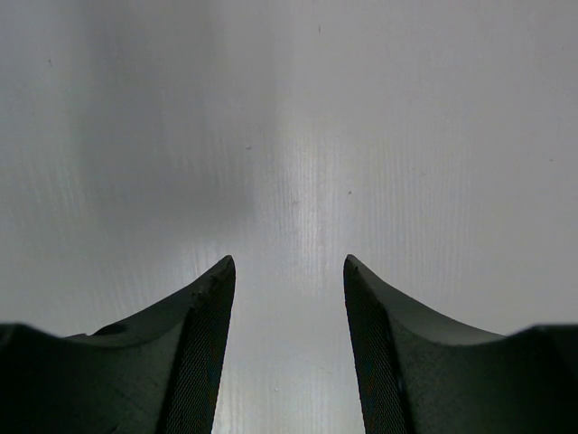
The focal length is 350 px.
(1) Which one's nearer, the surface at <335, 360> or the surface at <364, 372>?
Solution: The surface at <364, 372>.
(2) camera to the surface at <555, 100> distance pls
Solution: Approximately 24.9cm.
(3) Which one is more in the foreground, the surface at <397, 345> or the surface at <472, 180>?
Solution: The surface at <397, 345>.
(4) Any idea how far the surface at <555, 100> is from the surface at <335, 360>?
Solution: Approximately 24.1cm.
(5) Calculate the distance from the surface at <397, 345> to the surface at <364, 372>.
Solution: Approximately 4.1cm.
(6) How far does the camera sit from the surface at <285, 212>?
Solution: Approximately 20.9cm.
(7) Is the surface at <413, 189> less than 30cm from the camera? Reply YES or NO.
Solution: YES.
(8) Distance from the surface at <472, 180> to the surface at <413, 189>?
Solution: Approximately 4.9cm.
